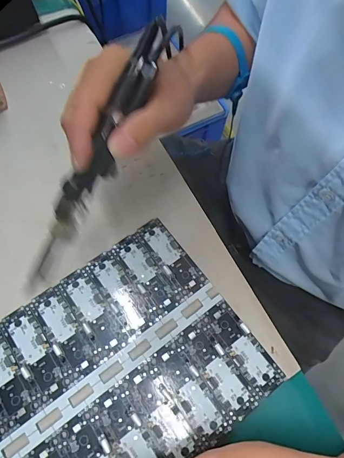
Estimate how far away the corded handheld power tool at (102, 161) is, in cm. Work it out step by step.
Edges: (169, 29), (30, 286)
Physical size across the view ≈ 20.9 cm
Size in pixels = √((169 − 30)² + (286 − 29)²) = 292 px
Focal length ≈ 330 px
Distance = focal length × physical size / size in pixels = 330 × 20.9 / 292 = 23.6 cm
